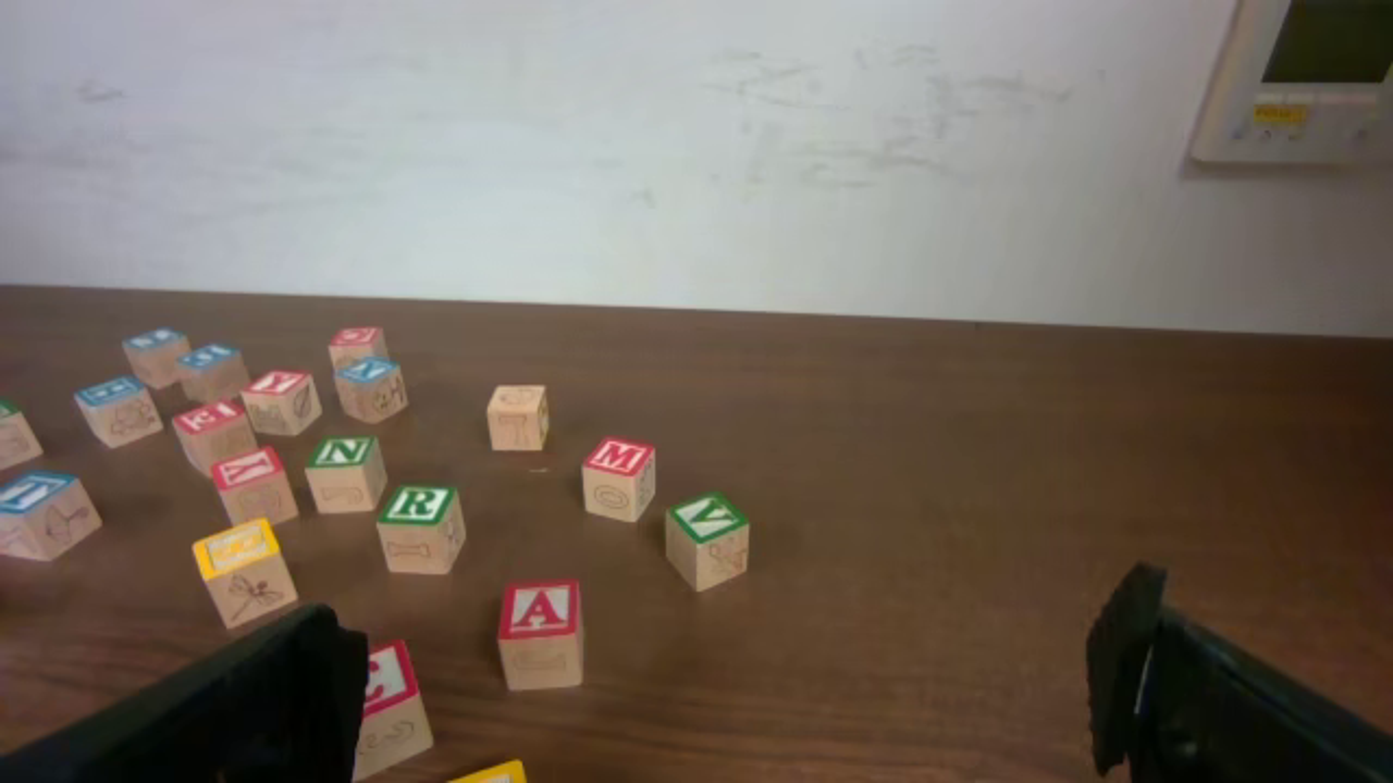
which nearer the block at (538, 627) or the cube at (51, 518) - the block
estimated width of the block at (538, 627) - 0.032 meters
